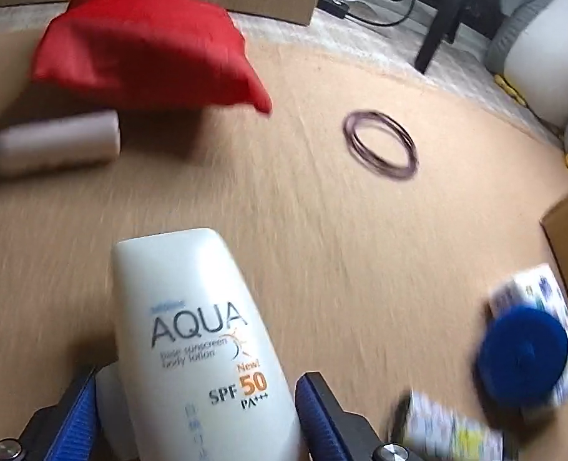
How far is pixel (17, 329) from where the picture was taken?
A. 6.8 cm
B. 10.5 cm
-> B
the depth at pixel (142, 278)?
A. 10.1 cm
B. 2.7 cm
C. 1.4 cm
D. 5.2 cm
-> A
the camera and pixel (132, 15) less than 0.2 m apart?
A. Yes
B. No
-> A
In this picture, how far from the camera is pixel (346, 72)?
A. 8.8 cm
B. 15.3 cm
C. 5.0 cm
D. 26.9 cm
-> D
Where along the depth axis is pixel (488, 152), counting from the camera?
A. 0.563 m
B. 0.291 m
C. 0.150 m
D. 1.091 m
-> B
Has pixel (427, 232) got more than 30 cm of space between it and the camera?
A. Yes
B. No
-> B
